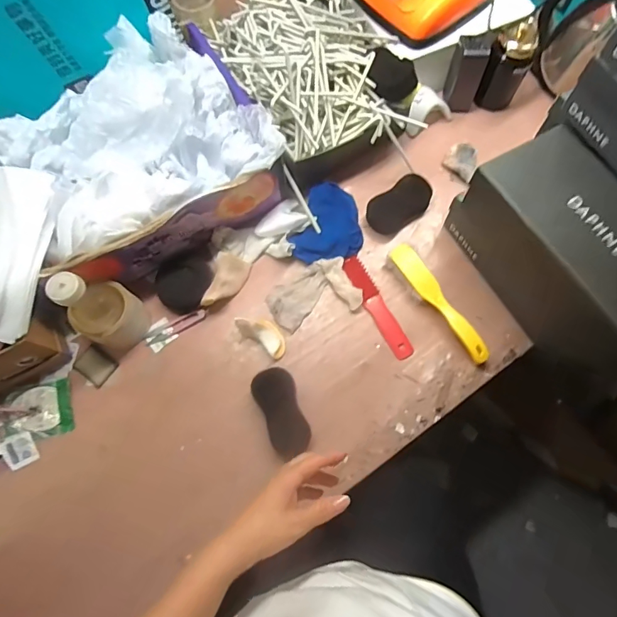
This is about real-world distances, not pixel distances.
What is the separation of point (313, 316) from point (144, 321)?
10.59 inches

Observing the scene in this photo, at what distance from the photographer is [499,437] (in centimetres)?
125.8

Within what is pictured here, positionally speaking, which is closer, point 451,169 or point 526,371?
point 451,169

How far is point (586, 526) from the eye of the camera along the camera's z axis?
3.686ft

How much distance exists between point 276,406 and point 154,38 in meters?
0.595

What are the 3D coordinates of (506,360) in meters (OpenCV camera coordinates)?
(0.318, 0.083, 0.676)

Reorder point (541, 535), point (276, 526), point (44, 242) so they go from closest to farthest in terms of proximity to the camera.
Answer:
point (276, 526) → point (44, 242) → point (541, 535)

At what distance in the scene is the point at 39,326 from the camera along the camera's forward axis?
668 mm

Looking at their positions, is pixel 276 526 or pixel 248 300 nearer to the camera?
pixel 276 526

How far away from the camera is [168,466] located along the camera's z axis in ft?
2.168

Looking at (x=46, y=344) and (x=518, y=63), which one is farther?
(x=518, y=63)

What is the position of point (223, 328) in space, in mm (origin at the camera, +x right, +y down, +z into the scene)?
(-136, 31, 717)

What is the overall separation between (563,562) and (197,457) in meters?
1.047

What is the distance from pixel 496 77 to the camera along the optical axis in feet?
2.509

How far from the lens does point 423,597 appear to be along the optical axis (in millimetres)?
471

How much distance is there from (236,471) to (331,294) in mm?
310

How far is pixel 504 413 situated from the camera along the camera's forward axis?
126.0 centimetres

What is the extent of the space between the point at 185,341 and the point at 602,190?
644mm

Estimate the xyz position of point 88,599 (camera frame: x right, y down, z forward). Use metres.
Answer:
(-0.284, 0.379, 0.598)

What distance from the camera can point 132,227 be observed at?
0.624 meters

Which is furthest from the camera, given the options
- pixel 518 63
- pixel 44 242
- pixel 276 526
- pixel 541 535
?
pixel 541 535

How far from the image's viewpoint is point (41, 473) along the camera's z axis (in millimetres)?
666

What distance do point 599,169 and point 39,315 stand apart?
0.818m
